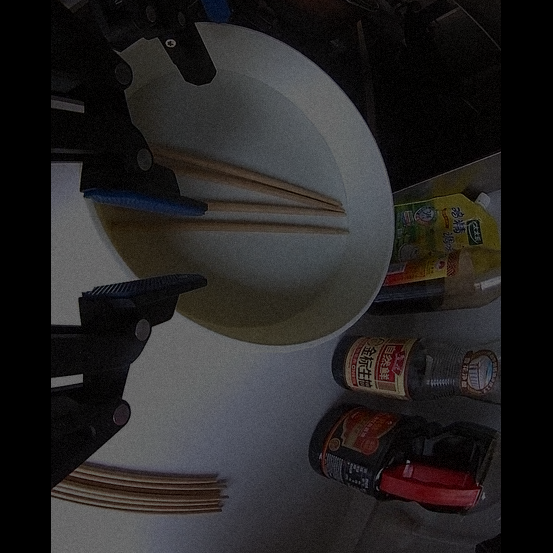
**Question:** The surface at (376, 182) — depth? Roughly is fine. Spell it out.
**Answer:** Two hundred eighty-three millimetres

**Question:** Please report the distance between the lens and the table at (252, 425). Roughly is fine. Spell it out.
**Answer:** Two hundred forty-four millimetres

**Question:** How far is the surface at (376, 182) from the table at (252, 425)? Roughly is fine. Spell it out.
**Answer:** Two hundred eighty-two millimetres

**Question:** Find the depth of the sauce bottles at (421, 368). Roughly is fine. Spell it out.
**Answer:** Two hundred twenty-three millimetres

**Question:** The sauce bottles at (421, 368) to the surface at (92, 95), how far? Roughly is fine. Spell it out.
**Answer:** Two hundred eighty-four millimetres

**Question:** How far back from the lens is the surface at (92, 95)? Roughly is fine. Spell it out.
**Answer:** Fifty-two millimetres

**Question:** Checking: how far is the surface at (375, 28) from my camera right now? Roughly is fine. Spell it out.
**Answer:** Six hundred six millimetres

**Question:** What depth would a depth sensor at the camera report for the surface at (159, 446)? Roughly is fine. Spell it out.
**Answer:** One hundred ninety-two millimetres

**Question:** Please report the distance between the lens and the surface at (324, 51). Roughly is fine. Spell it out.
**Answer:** Three hundred ten millimetres

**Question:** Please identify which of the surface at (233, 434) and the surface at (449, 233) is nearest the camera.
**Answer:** The surface at (233, 434)

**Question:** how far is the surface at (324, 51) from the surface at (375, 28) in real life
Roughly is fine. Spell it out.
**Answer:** Six hundred fifteen millimetres

